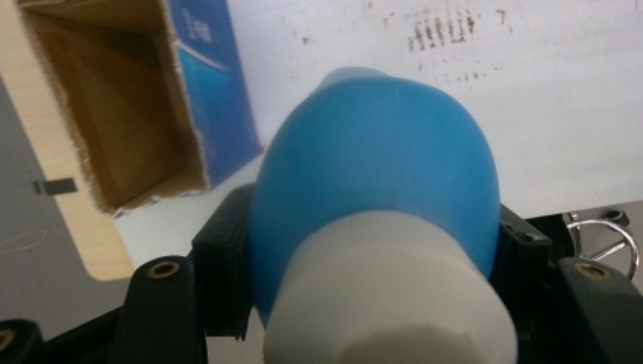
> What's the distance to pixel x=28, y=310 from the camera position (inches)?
50.0
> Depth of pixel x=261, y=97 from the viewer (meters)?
0.387
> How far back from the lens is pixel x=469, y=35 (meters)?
0.359
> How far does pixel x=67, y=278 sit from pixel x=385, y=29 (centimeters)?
143.5
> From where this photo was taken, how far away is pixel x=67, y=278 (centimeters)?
122.0
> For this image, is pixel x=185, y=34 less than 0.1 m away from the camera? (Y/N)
N.
